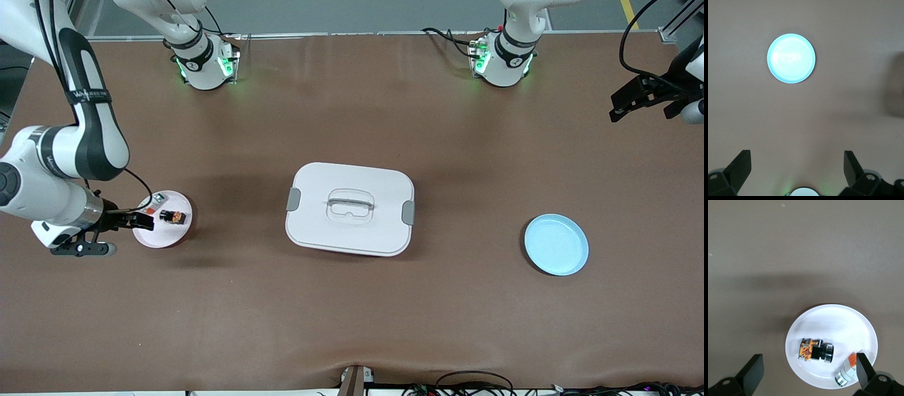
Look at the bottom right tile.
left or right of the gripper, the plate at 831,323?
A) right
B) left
A)
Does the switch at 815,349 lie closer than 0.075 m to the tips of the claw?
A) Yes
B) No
B)
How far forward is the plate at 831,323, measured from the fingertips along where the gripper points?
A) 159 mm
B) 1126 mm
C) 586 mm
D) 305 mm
A)
